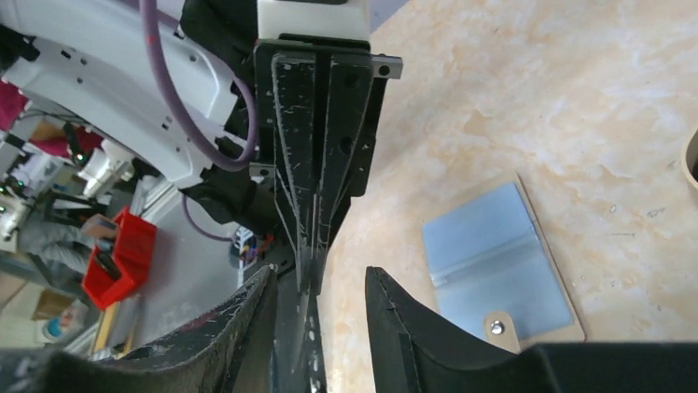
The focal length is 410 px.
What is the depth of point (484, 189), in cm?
37.9
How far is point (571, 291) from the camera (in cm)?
29.1
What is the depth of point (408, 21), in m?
0.606
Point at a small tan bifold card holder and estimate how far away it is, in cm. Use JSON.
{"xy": [502, 294], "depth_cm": 32.0}
